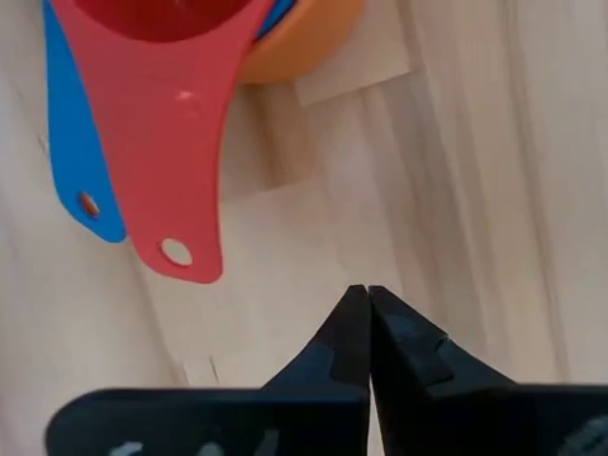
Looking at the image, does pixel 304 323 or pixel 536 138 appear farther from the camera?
pixel 304 323

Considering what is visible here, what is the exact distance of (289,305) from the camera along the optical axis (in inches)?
6.84

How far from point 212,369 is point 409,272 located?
102mm

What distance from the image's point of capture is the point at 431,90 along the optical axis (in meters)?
0.14

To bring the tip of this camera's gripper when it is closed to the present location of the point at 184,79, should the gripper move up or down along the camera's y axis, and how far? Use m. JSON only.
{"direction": "up", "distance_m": 0.052}

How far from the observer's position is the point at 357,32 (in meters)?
0.14

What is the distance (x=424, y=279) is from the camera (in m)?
0.15

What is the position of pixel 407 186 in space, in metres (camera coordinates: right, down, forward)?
(0.037, -0.015, 0.148)

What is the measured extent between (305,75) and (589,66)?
9.3 cm

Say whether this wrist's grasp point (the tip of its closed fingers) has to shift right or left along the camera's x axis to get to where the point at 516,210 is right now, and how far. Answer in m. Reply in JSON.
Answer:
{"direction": "right", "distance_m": 0.055}

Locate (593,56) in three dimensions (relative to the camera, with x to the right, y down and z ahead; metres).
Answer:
(0.089, -0.053, 0.122)

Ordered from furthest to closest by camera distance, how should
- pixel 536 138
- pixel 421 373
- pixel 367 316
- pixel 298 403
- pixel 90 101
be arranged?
pixel 536 138, pixel 90 101, pixel 367 316, pixel 421 373, pixel 298 403

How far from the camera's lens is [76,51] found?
10.5 centimetres

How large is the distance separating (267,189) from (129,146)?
0.214 ft

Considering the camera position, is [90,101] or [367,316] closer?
[367,316]

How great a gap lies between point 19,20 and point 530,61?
0.682 feet

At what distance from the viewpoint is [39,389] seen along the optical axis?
0.767ft

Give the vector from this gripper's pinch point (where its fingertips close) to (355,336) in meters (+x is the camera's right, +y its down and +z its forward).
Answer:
(-0.008, 0.001, -0.032)

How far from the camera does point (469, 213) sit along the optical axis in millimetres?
143

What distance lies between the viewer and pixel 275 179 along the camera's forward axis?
6.47 inches

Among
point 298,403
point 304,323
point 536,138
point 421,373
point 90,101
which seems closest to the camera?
point 298,403

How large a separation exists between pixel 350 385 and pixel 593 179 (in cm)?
11.8

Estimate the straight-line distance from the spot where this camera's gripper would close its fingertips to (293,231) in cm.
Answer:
6.5

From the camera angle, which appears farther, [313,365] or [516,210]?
[516,210]

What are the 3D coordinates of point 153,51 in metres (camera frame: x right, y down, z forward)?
(-0.033, -0.040, 0.095)

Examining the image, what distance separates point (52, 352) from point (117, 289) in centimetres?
6.1

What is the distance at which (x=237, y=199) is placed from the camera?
17.1cm
